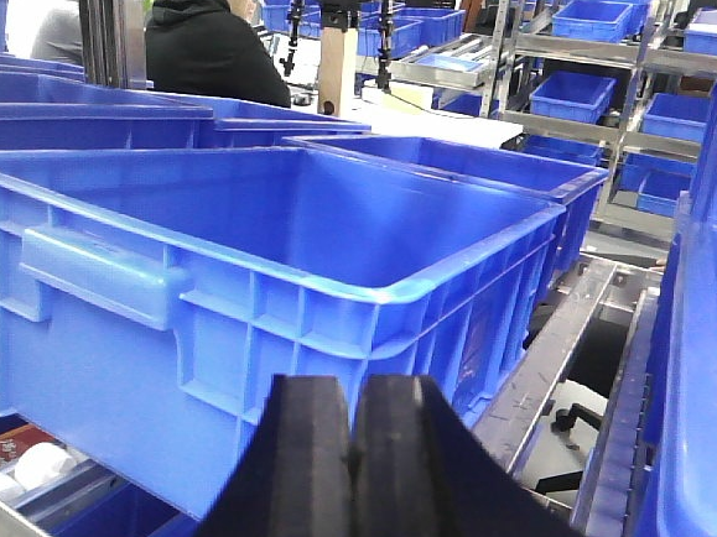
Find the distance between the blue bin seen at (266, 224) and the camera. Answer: 0.669 m
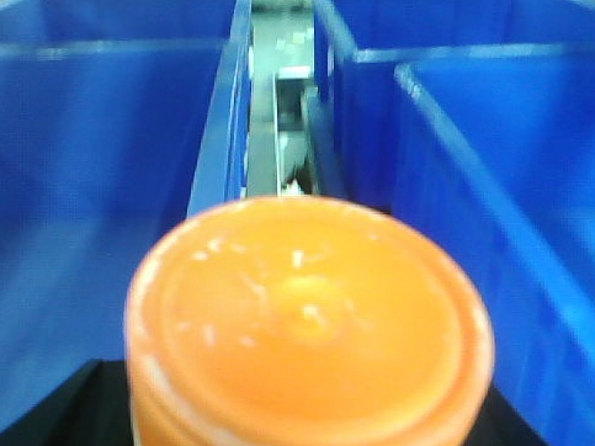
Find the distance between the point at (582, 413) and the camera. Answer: 0.238 m
